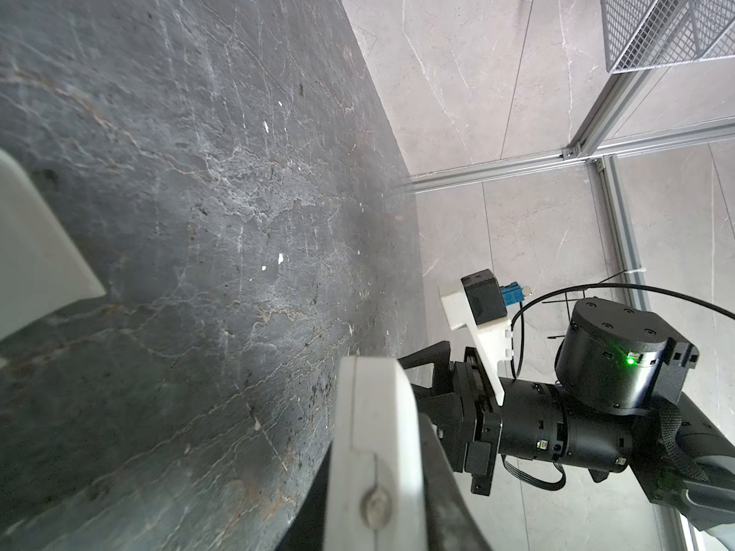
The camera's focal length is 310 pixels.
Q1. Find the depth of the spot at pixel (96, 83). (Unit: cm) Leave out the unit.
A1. 9.3

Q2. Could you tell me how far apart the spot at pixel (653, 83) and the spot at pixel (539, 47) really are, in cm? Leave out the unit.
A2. 26.9

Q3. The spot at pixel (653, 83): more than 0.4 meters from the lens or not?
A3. yes

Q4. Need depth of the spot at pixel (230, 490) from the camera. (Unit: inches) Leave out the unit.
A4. 5.1

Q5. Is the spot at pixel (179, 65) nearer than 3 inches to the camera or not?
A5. no

